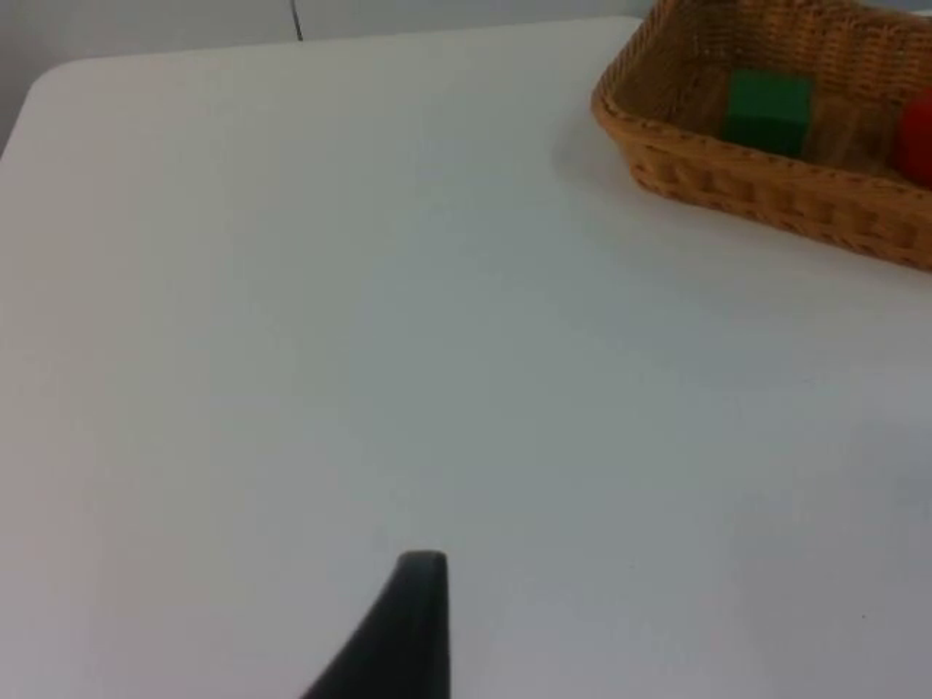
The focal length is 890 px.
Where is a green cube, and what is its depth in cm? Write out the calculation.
Pixel: (768, 109)
Edge pixels: (729, 104), (808, 118)
Size in the image = √((808 - 729)² + (118 - 104)²) = 80 px
Actual size ≈ 4.7 cm
Distance = focal length · actual size / size in the image = 890 · 4.7 / 80 = 52.3 cm
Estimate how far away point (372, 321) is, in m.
0.54
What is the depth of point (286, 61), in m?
0.72
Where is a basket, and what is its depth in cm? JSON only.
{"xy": [759, 184], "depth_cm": 53.7}
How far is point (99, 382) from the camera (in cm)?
51.3
